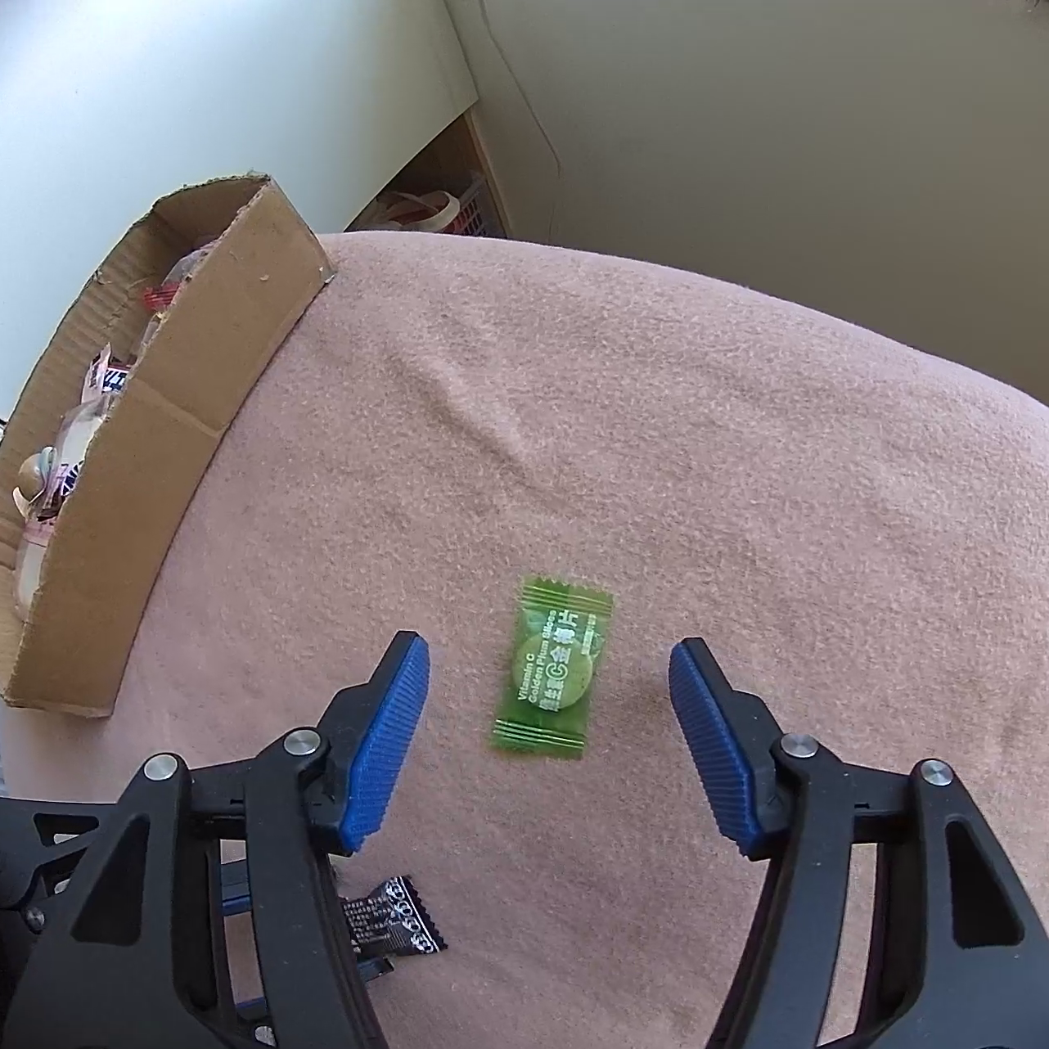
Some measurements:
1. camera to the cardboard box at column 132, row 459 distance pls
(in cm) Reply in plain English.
Seen from the camera, the cardboard box at column 132, row 459 lies at a depth of 14.4 centimetres.
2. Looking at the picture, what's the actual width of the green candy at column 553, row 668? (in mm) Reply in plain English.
The green candy at column 553, row 668 has a width of 22 millimetres.
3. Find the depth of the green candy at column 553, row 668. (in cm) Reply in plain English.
In camera coordinates, the green candy at column 553, row 668 has a depth of 12.8 centimetres.
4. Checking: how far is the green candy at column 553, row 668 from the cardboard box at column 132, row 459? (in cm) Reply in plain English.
The direct distance between the green candy at column 553, row 668 and the cardboard box at column 132, row 459 works out to 17.0 centimetres.
